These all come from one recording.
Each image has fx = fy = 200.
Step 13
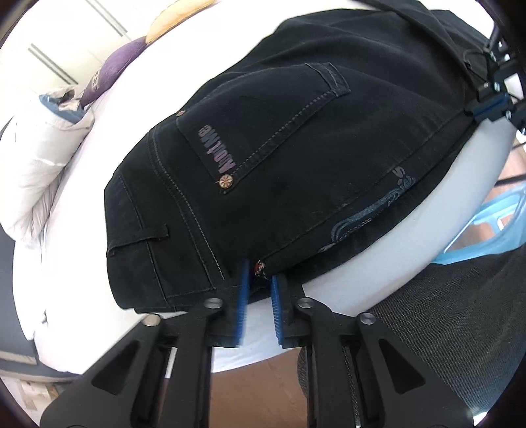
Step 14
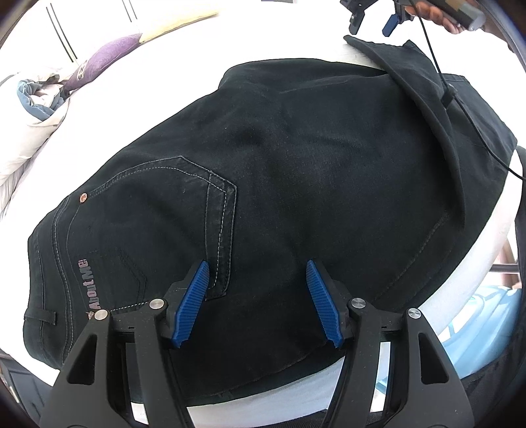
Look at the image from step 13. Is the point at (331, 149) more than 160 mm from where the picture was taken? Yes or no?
no
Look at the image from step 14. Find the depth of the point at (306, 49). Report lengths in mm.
292 mm, roughly.
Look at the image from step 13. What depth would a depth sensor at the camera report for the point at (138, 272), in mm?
Its depth is about 157 mm.
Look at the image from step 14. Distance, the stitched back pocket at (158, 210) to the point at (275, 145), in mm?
approx 99 mm
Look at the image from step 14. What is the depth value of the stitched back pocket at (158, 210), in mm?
139 mm or so.
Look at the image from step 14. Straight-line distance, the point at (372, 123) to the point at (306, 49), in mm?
My estimate is 299 mm.
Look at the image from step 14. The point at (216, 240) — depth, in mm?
Its depth is about 130 mm.
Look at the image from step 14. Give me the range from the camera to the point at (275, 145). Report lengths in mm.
Estimated at 136 mm.
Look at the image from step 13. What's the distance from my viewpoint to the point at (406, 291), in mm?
I'd say 105 mm.
